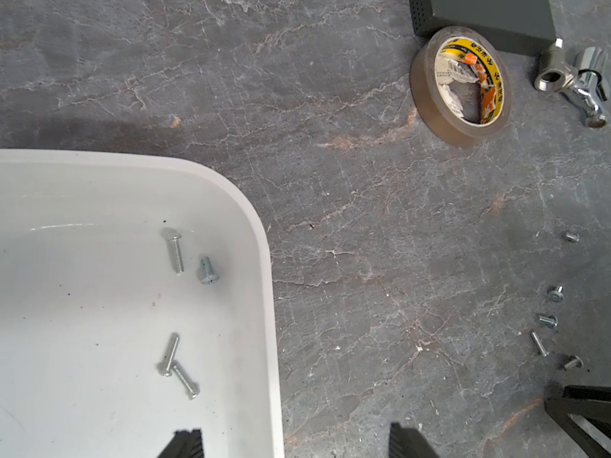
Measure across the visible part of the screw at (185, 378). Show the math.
Real size ~ 2.4 cm
Opposite edges: (174, 361), (196, 396)
Size in the image = sqrt((196 - 174)**2 + (396 - 361)**2) = 41 px
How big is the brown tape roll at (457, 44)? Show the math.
Real size ~ 9.6 cm
Opposite edges: (434, 34), (485, 137)
Size in the image = sqrt((485 - 434)**2 + (137 - 34)**2) = 115 px
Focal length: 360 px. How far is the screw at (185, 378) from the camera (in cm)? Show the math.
Distance = focal length * real size / size in the image = 360 * 2.4 / 41 = 21.1 cm
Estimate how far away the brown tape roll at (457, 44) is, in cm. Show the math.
Distance = focal length * real size / size in the image = 360 * 9.6 / 115 = 30.1 cm
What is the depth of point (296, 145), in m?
0.27
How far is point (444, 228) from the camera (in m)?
0.30
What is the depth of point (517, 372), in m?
0.31
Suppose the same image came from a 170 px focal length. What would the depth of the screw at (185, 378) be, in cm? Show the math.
Distance = focal length * real size / size in the image = 170 * 2.4 / 41 = 10.0 cm
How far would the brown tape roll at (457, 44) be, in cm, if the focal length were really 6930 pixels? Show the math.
Distance = focal length * real size / size in the image = 6930 * 9.6 / 115 = 578.5 cm
